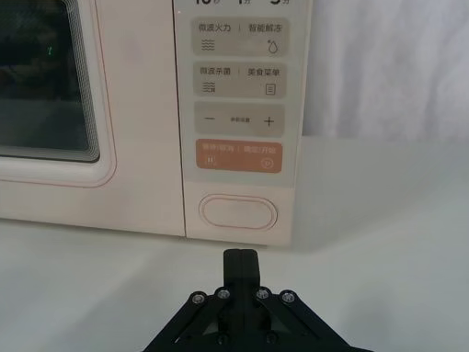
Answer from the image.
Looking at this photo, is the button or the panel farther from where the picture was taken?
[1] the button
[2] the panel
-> [1] the button
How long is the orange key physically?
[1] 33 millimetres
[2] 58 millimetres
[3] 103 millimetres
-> [2] 58 millimetres
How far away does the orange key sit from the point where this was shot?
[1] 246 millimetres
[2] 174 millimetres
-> [1] 246 millimetres
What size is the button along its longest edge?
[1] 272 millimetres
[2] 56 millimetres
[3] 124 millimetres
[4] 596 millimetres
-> [2] 56 millimetres
